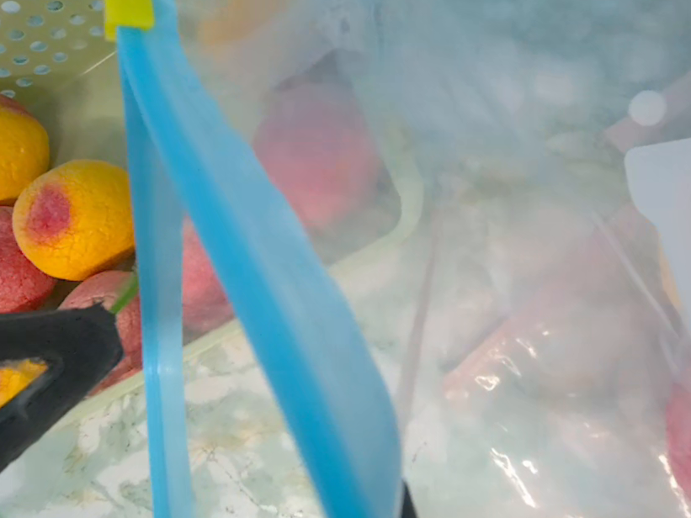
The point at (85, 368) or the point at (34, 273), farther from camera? point at (34, 273)
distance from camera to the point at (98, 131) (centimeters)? 35.6
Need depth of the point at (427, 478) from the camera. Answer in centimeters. 29.4
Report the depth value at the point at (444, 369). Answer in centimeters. 29.3
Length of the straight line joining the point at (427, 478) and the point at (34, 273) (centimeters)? 24.2
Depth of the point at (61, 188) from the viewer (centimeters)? 30.4
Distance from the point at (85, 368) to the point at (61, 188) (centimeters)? 18.5
